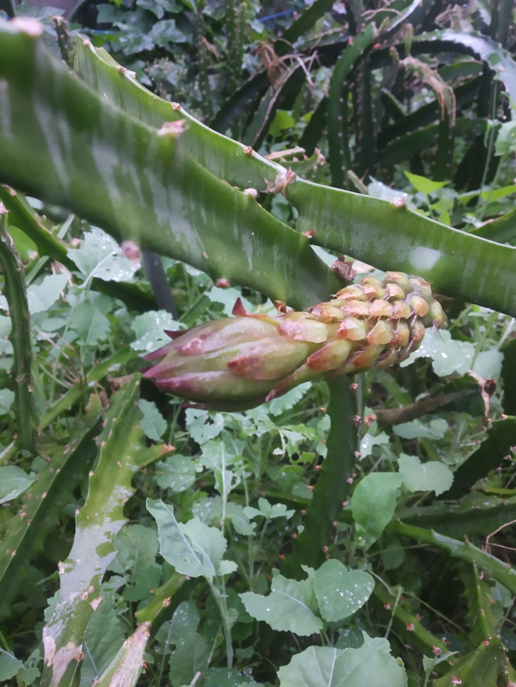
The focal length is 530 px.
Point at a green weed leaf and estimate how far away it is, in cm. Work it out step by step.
Position in the image: (456, 356)
Opposite edges: (419, 348), (500, 366)
Size in pixels = √((500 - 419)² + (366 - 348)²) = 83 px
True size ≈ 7.0 cm
Distance from the camera = focal length · true size / size in pixels = 530 · 7.0 / 83 = 44.7 cm
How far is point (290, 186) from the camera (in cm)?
28.6
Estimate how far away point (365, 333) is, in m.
0.24
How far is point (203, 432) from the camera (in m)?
0.45
